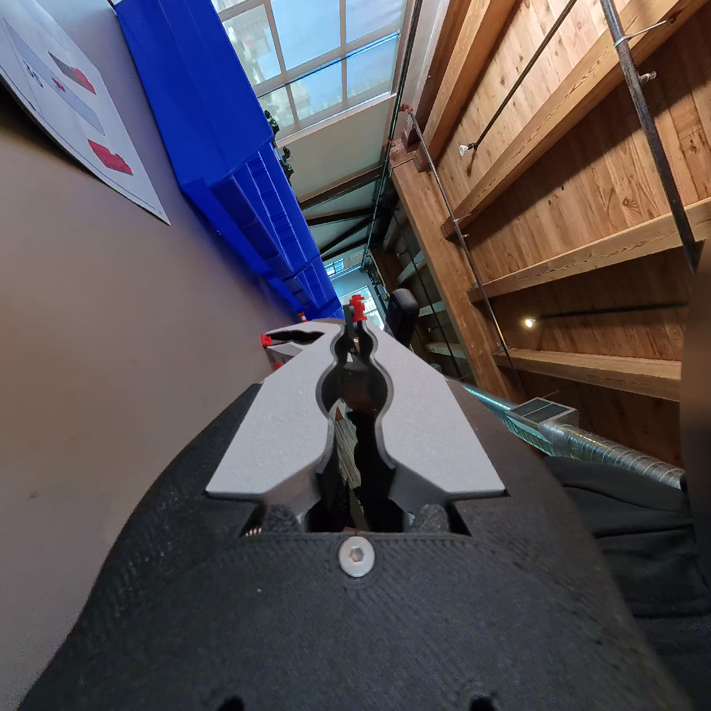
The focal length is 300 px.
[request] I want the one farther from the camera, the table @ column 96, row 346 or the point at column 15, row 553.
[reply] table @ column 96, row 346
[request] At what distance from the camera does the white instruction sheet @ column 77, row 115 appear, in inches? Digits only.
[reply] 6.8
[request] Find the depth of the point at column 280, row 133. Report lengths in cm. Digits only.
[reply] 391.5
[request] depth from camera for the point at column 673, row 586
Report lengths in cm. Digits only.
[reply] 19.6
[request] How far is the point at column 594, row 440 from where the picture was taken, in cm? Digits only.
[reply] 276.2
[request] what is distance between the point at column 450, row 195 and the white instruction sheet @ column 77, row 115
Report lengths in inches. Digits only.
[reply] 219.0
